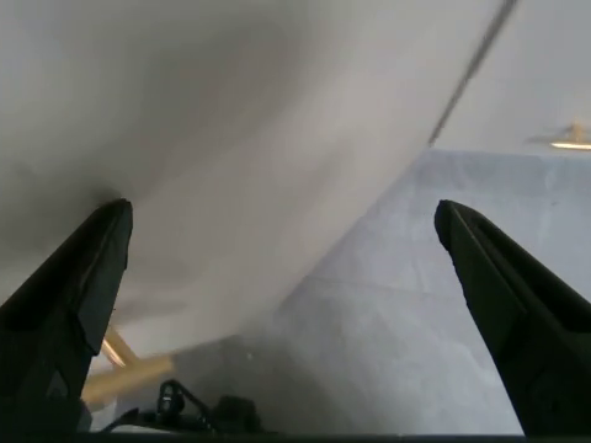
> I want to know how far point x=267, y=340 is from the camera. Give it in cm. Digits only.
75.2
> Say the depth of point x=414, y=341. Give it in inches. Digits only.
28.4
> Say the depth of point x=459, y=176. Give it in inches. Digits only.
30.0
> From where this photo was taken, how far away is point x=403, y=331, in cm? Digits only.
72.7
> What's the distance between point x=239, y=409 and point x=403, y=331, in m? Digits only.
0.309
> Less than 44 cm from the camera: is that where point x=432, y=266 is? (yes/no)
no
